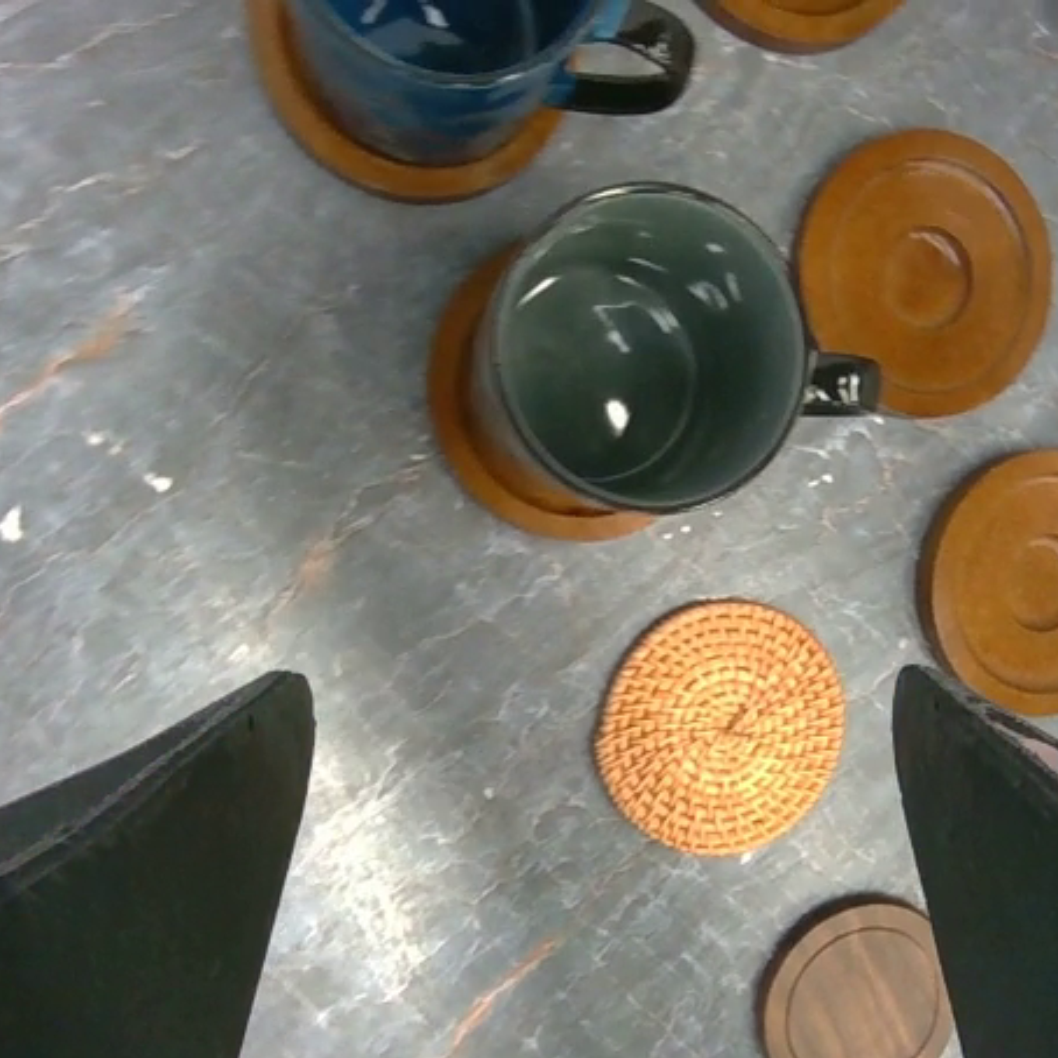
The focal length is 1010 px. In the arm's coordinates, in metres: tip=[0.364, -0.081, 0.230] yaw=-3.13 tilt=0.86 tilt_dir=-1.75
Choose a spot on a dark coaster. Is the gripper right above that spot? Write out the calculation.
Dark coaster: at (926, 257)
Going straight down, the gripper lands at: (470, 588)
Offset right in the picture ≈ 0.176 m
Offset up in the picture ≈ 0.126 m
Picture right, in the arm's axes = (cos(yaw), sin(yaw)) = (cos(-3.13), sin(-3.13)) = (-1.000, -0.012)
Picture up, in the arm's axes = (-sin(yaw), cos(yaw)) = (0.012, -1.000)
Move = offset right · picture right + offset up · picture up = 0.176 · (-1.000, -0.012) + 0.126 · (0.012, -1.000) = (-0.174, -0.128) m
Target = tip + move = (0.364, -0.081) + (-0.174, -0.128) = (0.190, -0.209) m
Length of the move = √((-0.174)² + (-0.128)²) = 0.216 m
Lined up (within 0.02 m)? 0.216 ≥ 0.02, so no
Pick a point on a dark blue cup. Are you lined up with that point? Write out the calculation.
Dark blue cup: at (418, 106)
Going straight down, the gripper lands at: (470, 588)
Offset right in the picture ≈ -0.019 m
Offset up in the picture ≈ 0.138 m
Picture right, in the arm's axes = (cos(yaw), sin(yaw)) = (cos(-3.13), sin(-3.13)) = (-1.000, -0.012)
Picture up, in the arm's axes = (-sin(yaw), cos(yaw)) = (0.012, -1.000)
Move = offset right · picture right + offset up · picture up = -0.019 · (-1.000, -0.012) + 0.138 · (0.012, -1.000) = (0.021, -0.138) m
Target = tip + move = (0.364, -0.081) + (0.021, -0.138) = (0.385, -0.219) m
Length of the move = √(0.021² + (-0.138)²) = 0.140 m
Lined up (within 0.02 m)? 0.140 ≥ 0.02, so no
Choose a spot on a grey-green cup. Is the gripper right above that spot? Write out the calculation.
Grey-green cup: at (653, 371)
Going straight down, the gripper lands at: (470, 588)
Offset right in the picture ≈ 0.064 m
Offset up in the picture ≈ 0.077 m
Picture right, in the arm's axes = (cos(yaw), sin(yaw)) = (cos(-3.13), sin(-3.13)) = (-1.000, -0.012)
Picture up, in the arm's axes = (-sin(yaw), cos(yaw)) = (0.012, -1.000)
Move = offset right · picture right + offset up · picture up = 0.064 · (-1.000, -0.012) + 0.077 · (0.012, -1.000) = (-0.063, -0.078) m
Target = tip + move = (0.364, -0.081) + (-0.063, -0.078) = (0.301, -0.159) m
Length of the move = √((-0.063)² + (-0.078)²) = 0.100 m
Lined up (within 0.02 m)? 0.100 ≥ 0.02, so no
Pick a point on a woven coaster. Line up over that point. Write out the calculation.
Woven coaster: at (728, 709)
Going straight down, the gripper lands at: (470, 588)
Offset right in the picture ≈ 0.096 m
Offset up in the picture ≈ -0.047 m
Picture right, in the arm's axes = (cos(yaw), sin(yaw)) = (cos(-3.13), sin(-3.13)) = (-1.000, -0.012)
Picture up, in the arm's axes = (-sin(yaw), cos(yaw)) = (0.012, -1.000)
Move = offset right · picture right + offset up · picture up = 0.096 · (-1.000, -0.012) + (-0.047) · (0.012, -1.000) = (-0.097, 0.046) m
Target = tip + move = (0.364, -0.081) + (-0.097, 0.046) = (0.267, -0.035) m
Length of the move = √((-0.097)² + 0.046²) = 0.107 m
Lined up before the move (within 0.02 m)? 0.107 ≥ 0.02, so no
